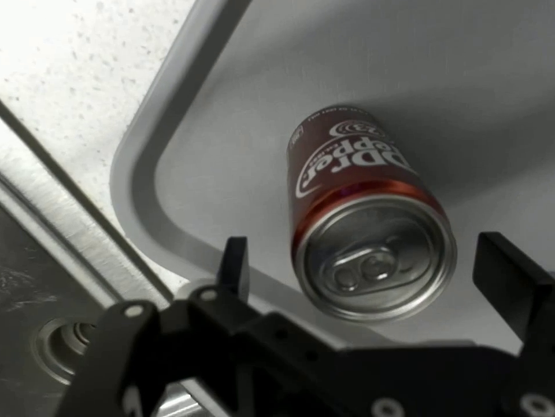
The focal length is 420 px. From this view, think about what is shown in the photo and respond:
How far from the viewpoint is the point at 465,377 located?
84mm

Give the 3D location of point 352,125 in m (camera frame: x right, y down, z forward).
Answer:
(0.034, -0.037, 0.187)

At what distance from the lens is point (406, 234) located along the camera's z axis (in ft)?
0.45

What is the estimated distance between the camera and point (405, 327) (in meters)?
0.30

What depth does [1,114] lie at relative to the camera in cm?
22.4

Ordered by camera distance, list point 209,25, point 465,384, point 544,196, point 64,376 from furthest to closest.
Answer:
1. point 64,376
2. point 544,196
3. point 209,25
4. point 465,384

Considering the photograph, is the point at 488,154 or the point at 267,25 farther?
the point at 488,154

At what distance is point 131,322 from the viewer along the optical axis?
0.10m

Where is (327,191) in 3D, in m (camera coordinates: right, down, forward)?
(0.017, -0.006, 0.143)

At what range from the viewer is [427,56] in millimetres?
210

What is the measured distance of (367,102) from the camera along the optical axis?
0.22 metres

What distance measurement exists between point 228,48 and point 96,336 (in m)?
0.15

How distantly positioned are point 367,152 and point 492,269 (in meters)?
0.06

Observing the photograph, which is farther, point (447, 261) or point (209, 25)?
point (209, 25)

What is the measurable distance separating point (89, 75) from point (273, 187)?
0.11m

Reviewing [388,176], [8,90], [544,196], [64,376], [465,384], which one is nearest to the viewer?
[465,384]

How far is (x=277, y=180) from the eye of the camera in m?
0.24

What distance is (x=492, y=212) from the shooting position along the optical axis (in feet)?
0.83

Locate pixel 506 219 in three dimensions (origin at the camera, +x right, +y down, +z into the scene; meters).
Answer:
(0.140, 0.007, 0.256)

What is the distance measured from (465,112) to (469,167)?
33mm

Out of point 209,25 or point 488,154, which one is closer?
point 209,25

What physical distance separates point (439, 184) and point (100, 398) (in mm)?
214

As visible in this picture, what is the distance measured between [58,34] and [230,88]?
0.09 meters
